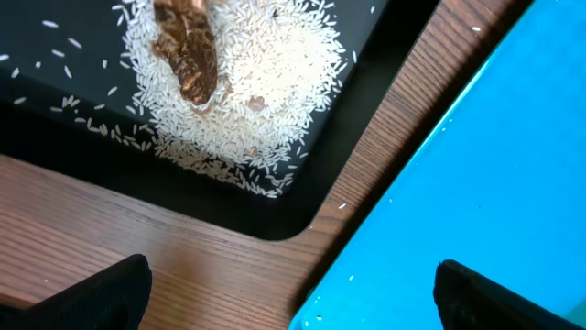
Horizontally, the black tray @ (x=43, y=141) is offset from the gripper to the left.
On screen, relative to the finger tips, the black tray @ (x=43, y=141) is higher.
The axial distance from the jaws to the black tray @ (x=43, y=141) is 0.082 m.
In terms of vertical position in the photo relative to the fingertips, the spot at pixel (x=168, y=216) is further up.
